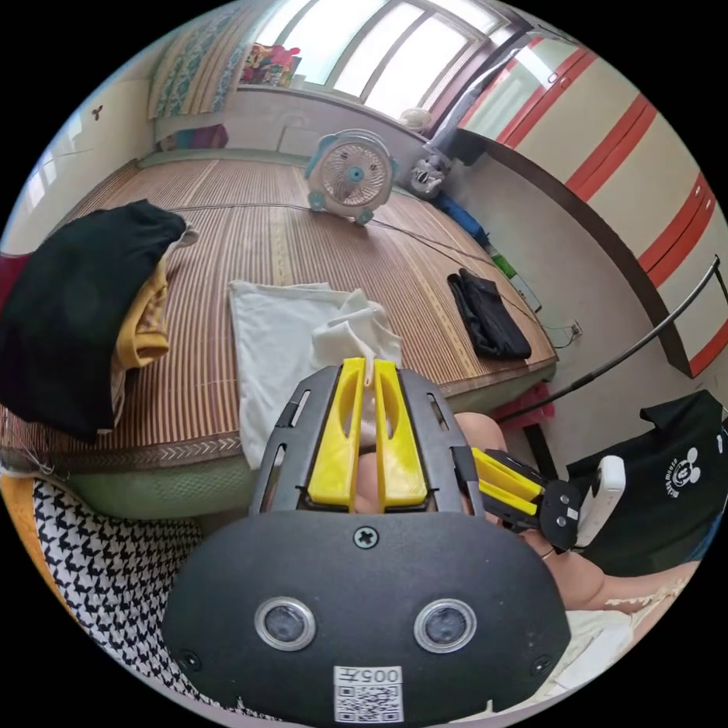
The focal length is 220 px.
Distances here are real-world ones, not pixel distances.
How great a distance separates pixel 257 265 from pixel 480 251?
4.467 ft

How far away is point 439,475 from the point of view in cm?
6.5

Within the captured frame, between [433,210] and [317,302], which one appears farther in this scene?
[433,210]

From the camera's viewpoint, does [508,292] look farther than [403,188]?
No

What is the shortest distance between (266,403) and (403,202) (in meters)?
1.42

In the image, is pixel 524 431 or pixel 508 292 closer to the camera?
pixel 508 292

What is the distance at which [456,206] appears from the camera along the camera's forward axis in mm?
1367

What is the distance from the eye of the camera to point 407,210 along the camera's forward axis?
1064 mm

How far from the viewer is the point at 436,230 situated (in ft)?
3.46

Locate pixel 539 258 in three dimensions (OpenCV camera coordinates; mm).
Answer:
(1197, -740, 1115)

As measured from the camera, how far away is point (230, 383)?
301 mm

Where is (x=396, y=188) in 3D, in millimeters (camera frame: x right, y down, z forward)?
(232, -1289, 1306)

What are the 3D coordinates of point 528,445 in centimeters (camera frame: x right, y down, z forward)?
(127.2, 61.8, 133.2)

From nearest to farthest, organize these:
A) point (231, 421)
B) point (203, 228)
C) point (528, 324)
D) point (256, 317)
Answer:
point (231, 421)
point (256, 317)
point (203, 228)
point (528, 324)

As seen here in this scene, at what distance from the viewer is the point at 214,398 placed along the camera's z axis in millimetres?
279

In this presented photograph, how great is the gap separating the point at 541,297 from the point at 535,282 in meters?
0.12

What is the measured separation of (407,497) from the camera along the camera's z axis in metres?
0.06

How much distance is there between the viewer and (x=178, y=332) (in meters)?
0.29

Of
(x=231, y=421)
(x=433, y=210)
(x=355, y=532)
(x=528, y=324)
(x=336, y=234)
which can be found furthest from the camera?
(x=433, y=210)

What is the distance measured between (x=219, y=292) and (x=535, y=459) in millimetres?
2076

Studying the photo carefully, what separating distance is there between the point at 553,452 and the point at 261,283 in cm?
198.3

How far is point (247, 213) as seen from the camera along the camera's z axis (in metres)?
0.51

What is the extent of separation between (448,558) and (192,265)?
1.887ft
